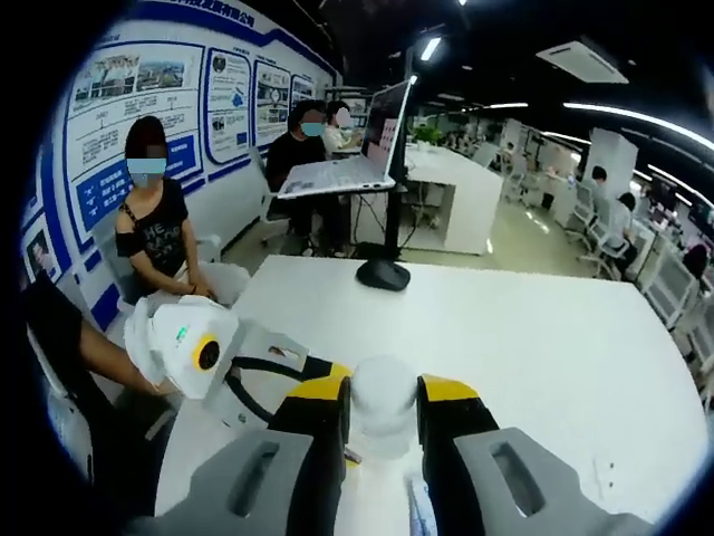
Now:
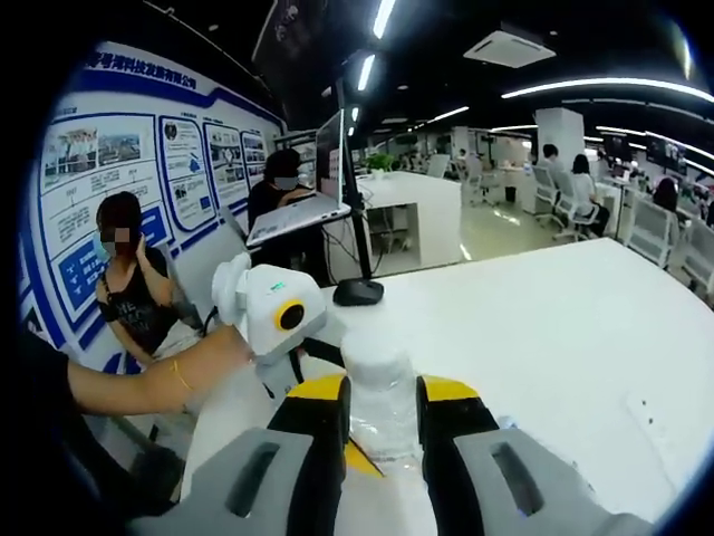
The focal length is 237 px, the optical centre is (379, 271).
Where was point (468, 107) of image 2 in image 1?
[527, 104]
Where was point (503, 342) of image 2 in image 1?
[510, 365]
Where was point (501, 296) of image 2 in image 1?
[520, 316]
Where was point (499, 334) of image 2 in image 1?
[508, 356]
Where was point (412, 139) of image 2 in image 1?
[463, 119]
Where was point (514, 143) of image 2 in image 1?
[564, 152]
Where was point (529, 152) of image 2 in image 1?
[576, 166]
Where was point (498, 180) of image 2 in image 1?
[539, 184]
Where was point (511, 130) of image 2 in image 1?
[564, 138]
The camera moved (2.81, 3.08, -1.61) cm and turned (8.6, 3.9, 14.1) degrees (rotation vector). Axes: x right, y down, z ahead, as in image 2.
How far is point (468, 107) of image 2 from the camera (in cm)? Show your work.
Same point in image 1: (527, 104)
Lens distortion: too large to triangulate
Depth by eye ~ 425.1 cm
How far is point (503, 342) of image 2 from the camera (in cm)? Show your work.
Same point in image 1: (510, 365)
Lens distortion: too large to triangulate
Depth by eye ~ 30.7 cm
